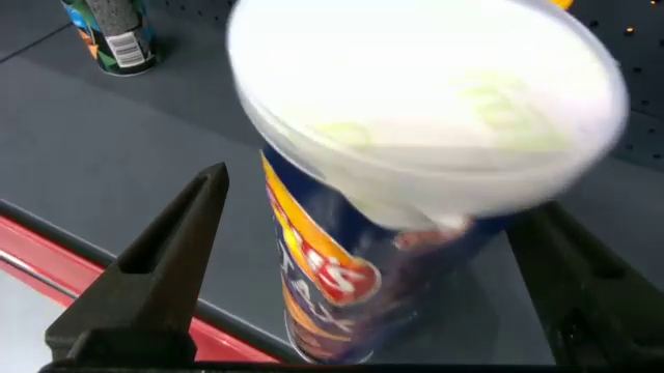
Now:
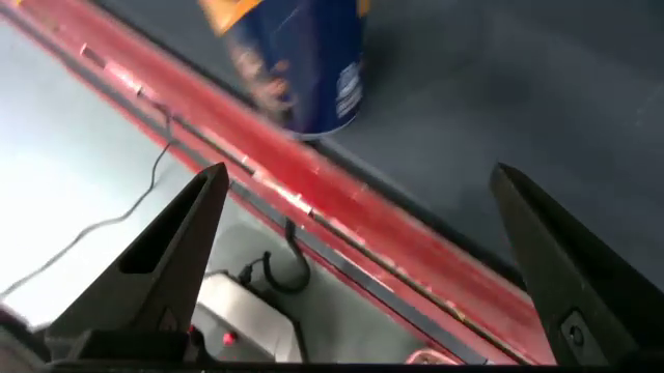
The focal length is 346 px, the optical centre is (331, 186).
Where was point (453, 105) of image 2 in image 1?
[454, 324]
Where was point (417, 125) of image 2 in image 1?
[432, 350]
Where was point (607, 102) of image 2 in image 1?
hidden
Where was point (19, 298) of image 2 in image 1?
out of view
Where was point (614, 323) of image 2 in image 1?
on the gripper
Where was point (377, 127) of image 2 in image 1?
[401, 359]
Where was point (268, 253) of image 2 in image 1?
out of view
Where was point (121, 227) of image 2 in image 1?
out of view
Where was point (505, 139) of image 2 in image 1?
[502, 350]
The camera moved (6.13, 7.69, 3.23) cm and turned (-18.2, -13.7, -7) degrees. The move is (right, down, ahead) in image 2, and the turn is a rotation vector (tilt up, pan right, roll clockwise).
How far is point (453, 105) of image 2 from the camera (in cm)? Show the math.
Same point in image 1: (454, 324)
Lens distortion: small
With the camera's turn undone = (454, 324) rotated by (18.2, 13.7, 7) degrees = (530, 235)
Parallax in y = 235 - 105 = 130 px
Pixels from centre = 235 - 186 = 49 px
Depth = (focal length * move down - pixels from centre * move ahead) / parallax = (346 * 7.69 - 49 * 3.23) / 130 = (2660.74 - 158.27) / 130 = 2502.47 / 130 = 19.2 cm
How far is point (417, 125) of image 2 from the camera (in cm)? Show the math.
Same point in image 1: (432, 350)
Lens distortion: small
With the camera's turn undone = (432, 350) rotated by (18.2, 13.7, 7) degrees = (500, 254)
Parallax in y = 254 - 125 = 129 px
Pixels from centre = 254 - 186 = 68 px
Depth = (focal length * move down - pixels from centre * move ahead) / parallax = (346 * 7.69 - 68 * 3.23) / 129 = (2660.74 - 219.64) / 129 = 2441.1 / 129 = 18.9 cm
